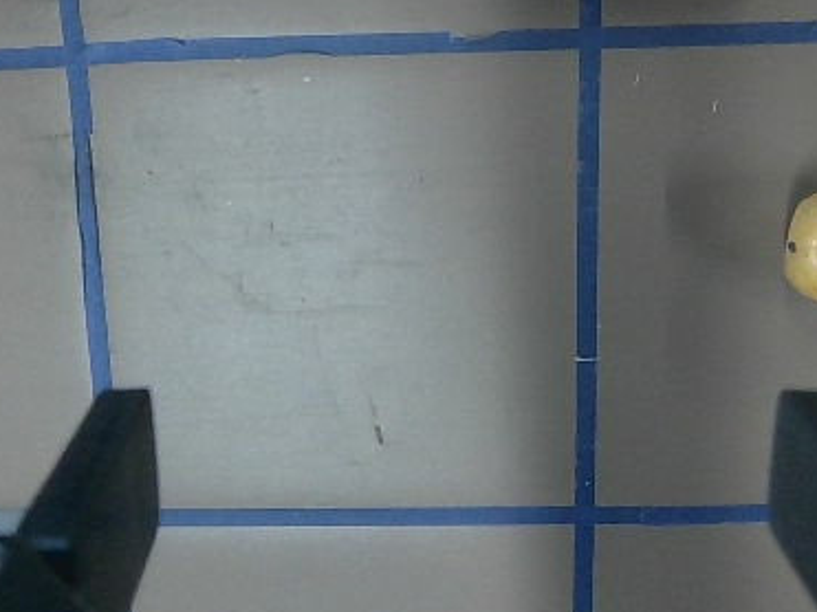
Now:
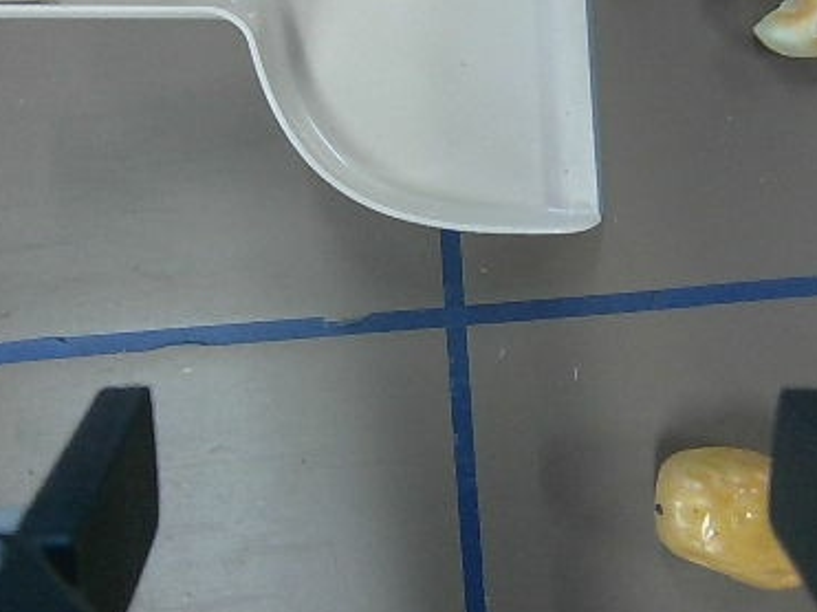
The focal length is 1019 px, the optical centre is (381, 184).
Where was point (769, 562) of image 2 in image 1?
out of view
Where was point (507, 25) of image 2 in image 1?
out of view
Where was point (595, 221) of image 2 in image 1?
out of view
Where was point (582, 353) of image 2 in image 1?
[725, 84]
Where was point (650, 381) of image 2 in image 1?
[796, 118]
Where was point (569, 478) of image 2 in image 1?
[697, 213]
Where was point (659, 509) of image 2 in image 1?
[792, 247]
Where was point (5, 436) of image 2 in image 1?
[124, 135]
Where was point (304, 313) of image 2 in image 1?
[430, 27]
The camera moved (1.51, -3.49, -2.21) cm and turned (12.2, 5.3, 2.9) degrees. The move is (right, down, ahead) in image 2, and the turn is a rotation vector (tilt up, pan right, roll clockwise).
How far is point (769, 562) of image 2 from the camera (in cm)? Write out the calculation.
Same point in image 1: out of view, so can't triangulate
Depth ~ 46.8 cm
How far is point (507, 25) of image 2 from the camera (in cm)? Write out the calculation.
Same point in image 1: out of view, so can't triangulate
Depth ~ 51.1 cm
